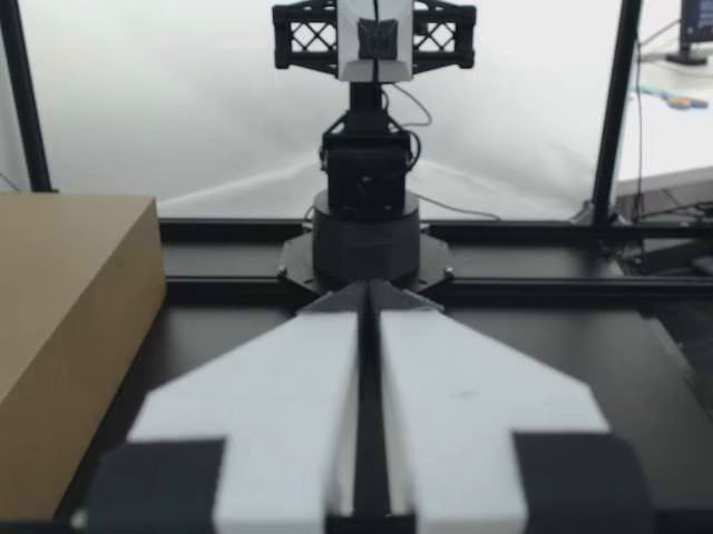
Query: How much extra depth does point column 452, row 134 have over the box at pixel column 67, row 324? No need to be exact.
Result: 488 millimetres
Query: Can you tell how far point column 583, row 295 is from the camera? No need to be exact.
Result: 799 millimetres
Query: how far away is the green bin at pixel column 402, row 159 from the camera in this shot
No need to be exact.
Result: I can't see the green bin here.
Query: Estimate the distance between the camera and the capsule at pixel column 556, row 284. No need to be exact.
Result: There isn't a capsule in this view.
